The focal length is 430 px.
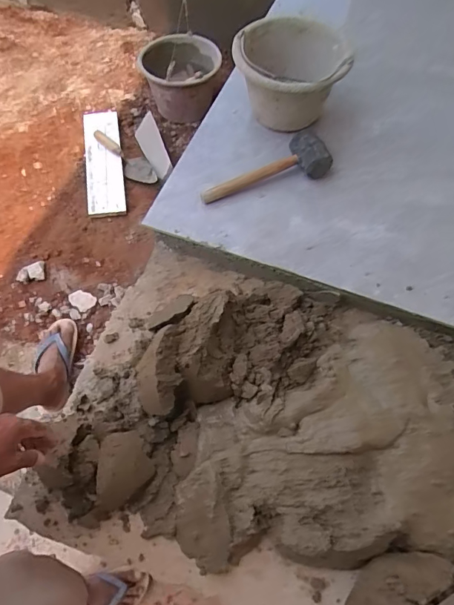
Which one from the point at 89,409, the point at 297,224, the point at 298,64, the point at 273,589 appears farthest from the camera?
the point at 298,64

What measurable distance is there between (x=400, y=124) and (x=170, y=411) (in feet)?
2.879

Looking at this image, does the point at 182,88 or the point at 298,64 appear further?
the point at 182,88

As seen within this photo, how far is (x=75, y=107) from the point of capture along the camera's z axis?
1.710 m

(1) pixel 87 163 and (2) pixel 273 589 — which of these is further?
(1) pixel 87 163

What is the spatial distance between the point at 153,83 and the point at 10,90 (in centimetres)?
62.2

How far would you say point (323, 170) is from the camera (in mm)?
951

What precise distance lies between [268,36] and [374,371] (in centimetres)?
78.7

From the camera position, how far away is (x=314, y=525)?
645 mm

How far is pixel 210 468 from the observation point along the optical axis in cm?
70.2

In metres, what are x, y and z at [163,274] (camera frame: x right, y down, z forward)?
(-0.136, -0.059, 0.922)

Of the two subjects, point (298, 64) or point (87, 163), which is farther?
point (87, 163)

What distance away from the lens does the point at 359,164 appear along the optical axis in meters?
1.009

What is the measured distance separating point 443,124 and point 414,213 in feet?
0.957

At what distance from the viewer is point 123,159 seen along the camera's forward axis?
151.8 centimetres

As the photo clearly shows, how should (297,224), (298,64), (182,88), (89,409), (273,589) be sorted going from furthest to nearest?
(182,88) → (298,64) → (297,224) → (89,409) → (273,589)

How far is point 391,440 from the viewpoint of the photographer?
703mm

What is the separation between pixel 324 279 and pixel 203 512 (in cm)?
48.8

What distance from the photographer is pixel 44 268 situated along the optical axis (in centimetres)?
136.3

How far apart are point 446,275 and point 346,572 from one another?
571 millimetres

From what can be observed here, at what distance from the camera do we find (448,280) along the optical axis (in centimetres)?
86.1

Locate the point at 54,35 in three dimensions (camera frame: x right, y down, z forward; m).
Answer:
(-0.744, -1.153, 1.860)

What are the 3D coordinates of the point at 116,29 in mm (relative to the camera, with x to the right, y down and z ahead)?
(-477, -1176, 1856)
